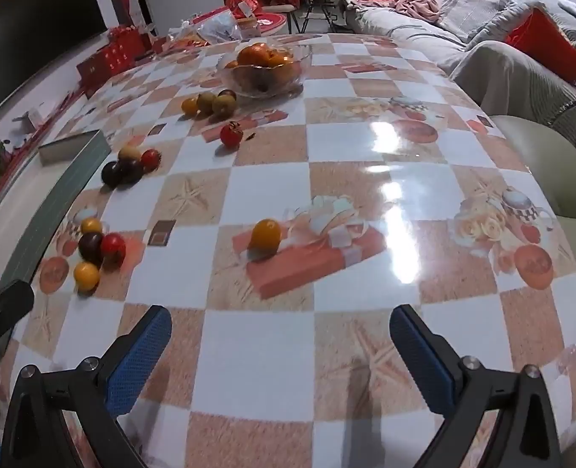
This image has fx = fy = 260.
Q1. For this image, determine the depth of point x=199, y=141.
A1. 25.2 cm.

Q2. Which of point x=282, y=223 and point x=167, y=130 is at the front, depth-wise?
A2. Point x=282, y=223.

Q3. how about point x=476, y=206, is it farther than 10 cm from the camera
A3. Yes.

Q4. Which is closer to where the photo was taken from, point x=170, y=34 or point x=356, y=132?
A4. Point x=356, y=132.

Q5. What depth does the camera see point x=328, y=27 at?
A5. 235.8 cm.

